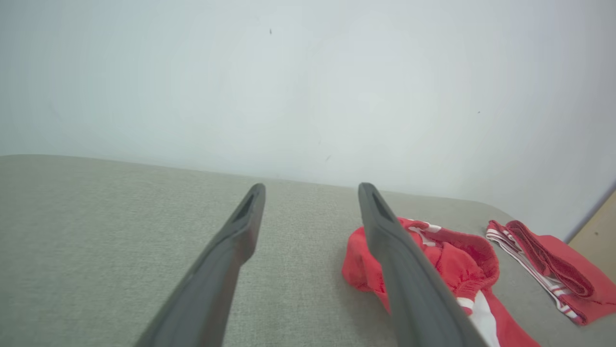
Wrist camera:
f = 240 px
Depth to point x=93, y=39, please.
39.7 cm

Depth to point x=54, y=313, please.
16.6 cm

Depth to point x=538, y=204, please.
83.8 cm

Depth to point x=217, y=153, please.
54.0 cm

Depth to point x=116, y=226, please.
24.9 cm

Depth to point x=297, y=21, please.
44.7 cm

